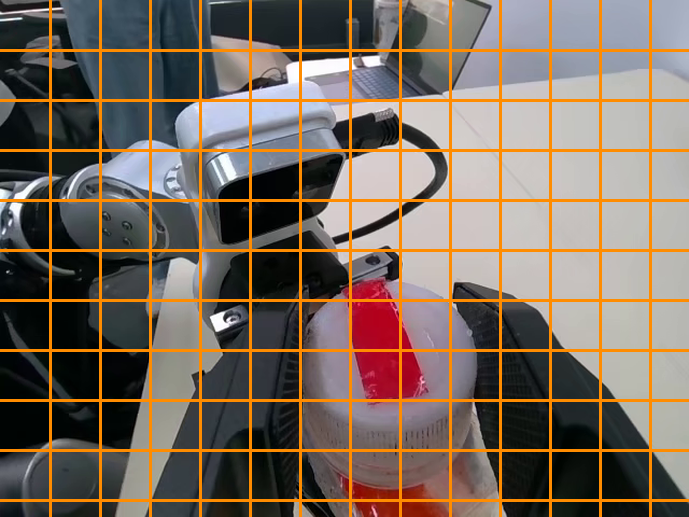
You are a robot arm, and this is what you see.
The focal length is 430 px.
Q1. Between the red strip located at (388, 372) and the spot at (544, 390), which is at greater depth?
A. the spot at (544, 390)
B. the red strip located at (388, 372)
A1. B

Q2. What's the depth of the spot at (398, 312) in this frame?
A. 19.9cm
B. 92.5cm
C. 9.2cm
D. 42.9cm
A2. C

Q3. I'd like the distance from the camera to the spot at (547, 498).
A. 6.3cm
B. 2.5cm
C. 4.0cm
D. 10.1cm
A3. A

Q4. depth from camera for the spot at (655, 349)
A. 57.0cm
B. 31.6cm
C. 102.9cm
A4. B

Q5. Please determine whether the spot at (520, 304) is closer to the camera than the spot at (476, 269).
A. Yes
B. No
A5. A

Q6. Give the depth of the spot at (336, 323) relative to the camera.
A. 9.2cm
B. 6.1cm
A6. A

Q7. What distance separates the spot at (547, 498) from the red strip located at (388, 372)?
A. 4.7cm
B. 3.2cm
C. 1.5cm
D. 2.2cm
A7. B

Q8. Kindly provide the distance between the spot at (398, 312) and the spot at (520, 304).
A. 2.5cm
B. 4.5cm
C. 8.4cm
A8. A

